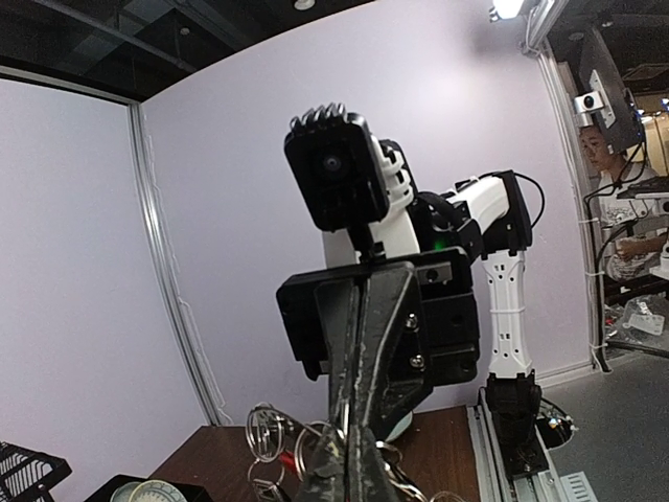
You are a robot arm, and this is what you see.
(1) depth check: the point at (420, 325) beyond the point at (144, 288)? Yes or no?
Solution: no
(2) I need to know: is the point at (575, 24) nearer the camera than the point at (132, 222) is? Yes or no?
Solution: yes
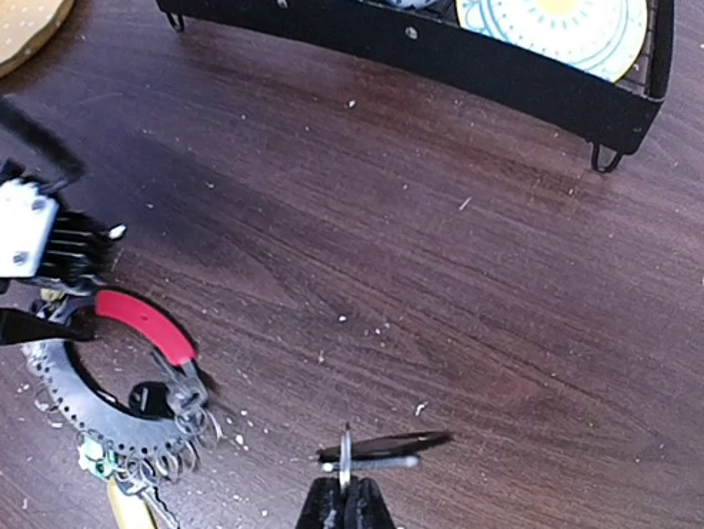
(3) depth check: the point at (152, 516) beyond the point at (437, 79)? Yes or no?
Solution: no
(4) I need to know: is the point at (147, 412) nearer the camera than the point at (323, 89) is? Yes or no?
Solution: yes
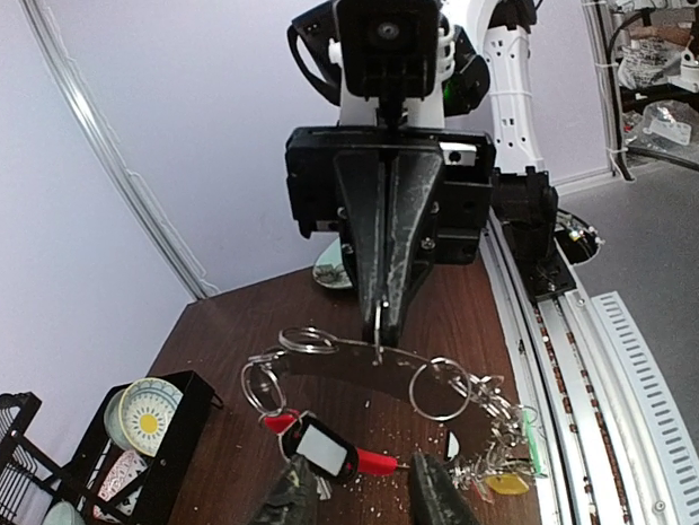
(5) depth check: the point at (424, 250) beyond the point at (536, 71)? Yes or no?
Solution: no
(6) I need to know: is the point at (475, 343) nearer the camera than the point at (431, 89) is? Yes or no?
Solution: no
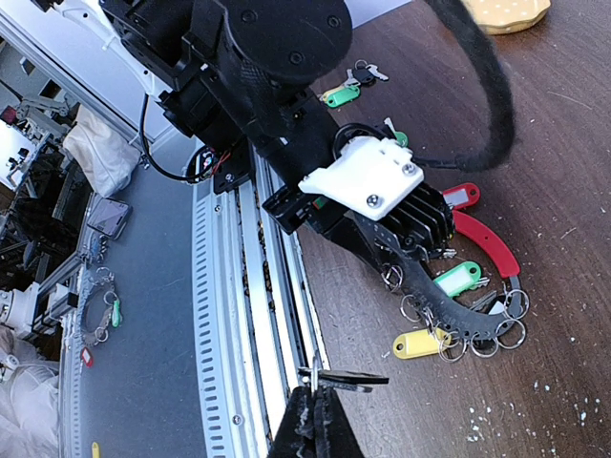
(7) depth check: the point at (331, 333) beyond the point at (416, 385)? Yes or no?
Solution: yes
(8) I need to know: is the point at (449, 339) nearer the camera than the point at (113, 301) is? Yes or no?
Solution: yes
